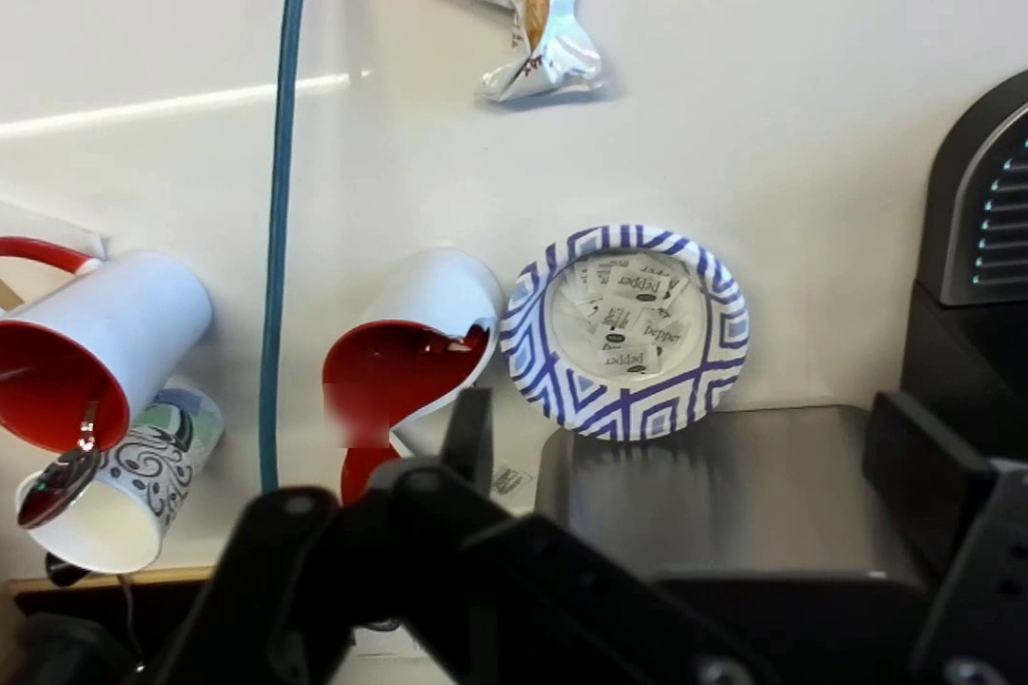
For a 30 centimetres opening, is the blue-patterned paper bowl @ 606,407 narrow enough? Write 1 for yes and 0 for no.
1
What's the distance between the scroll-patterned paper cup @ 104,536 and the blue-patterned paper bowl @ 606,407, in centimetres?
34.3
